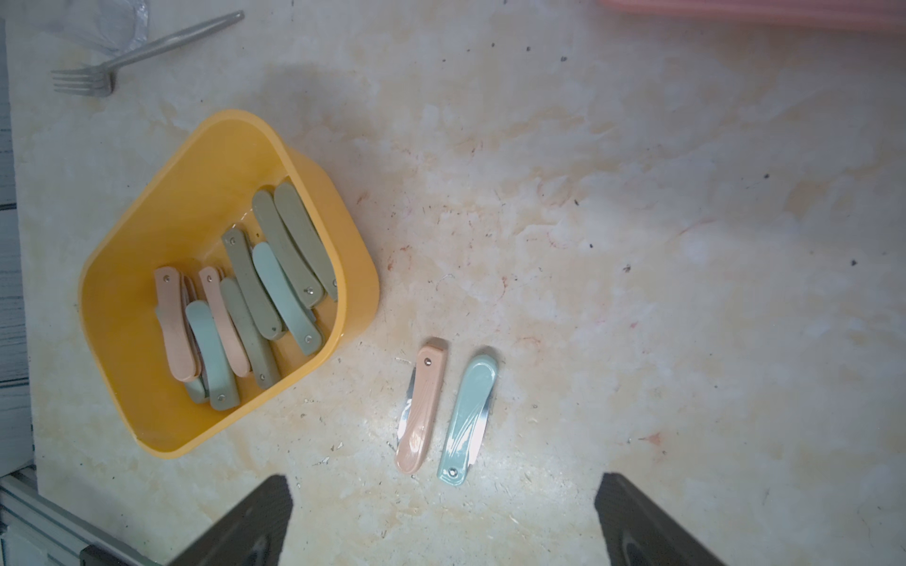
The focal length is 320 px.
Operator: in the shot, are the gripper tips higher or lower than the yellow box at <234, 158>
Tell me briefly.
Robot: The gripper tips are lower in the shot.
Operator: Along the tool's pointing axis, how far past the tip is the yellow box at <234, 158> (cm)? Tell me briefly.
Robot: Still 17.7 cm.
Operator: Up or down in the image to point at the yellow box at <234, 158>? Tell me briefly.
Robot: That's a move up.
